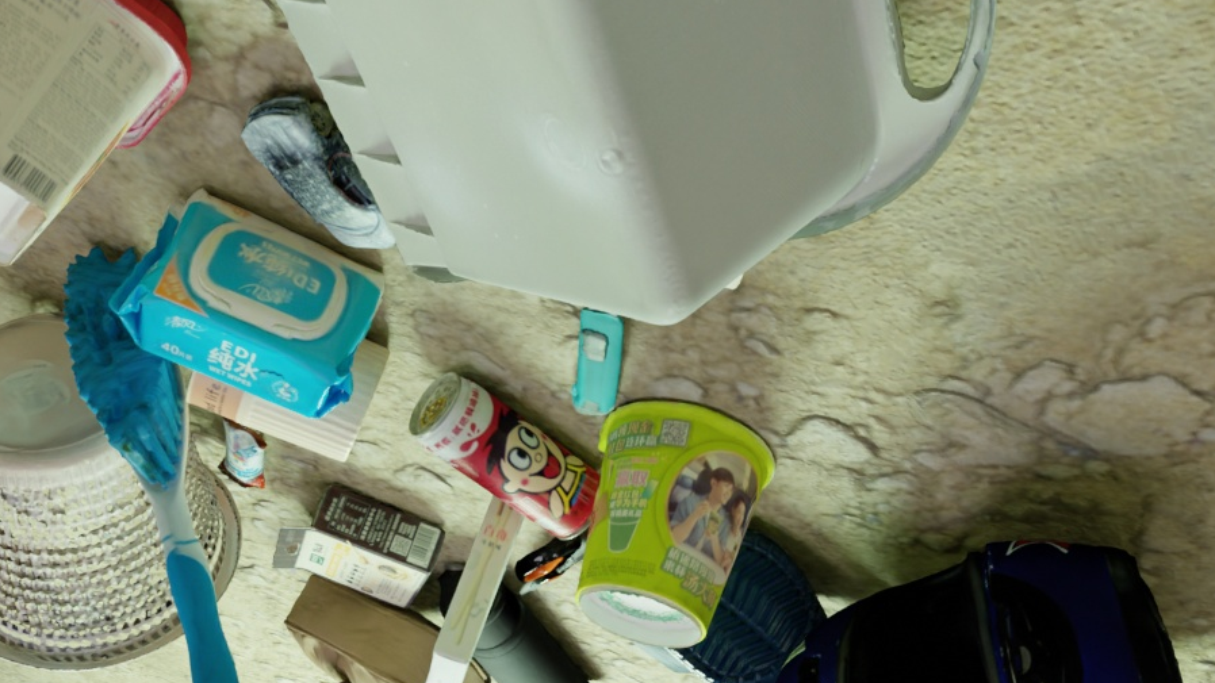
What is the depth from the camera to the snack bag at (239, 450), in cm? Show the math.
Edges: (242, 426), (243, 486)
Real size across the view ≈ 4.8 cm
Size in the image = √((243 − 242)² + (486 − 426)²) = 60 px
Focal length ≈ 1240 px
Depth = focal length × real size / size in the image = 1240 × 4.8 / 60 = 99.2 cm
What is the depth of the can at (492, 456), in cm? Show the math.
Edges: (421, 394), (593, 512)
Real size across the view ≈ 13.7 cm
Size in the image = √((593 − 421)² + (512 − 394)²) = 209 px
Depth = focal length × real size / size in the image = 1240 × 13.7 / 209 = 81.3 cm
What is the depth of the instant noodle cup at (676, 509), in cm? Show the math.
Edges: (707, 407), (612, 633)
Real size across the view ≈ 15.0 cm
Size in the image = √((707 − 612)² + (633 − 407)²) = 245 px
Depth = focal length × real size / size in the image = 1240 × 15.0 / 245 = 75.9 cm
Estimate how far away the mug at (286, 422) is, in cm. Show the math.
Edges: (187, 389), (376, 389)
Real size across the view ≈ 12.1 cm
Size in the image = 376 − 187 = 189 px
Depth = focal length × real size / size in the image = 1240 × 12.1 / 189 = 79.4 cm
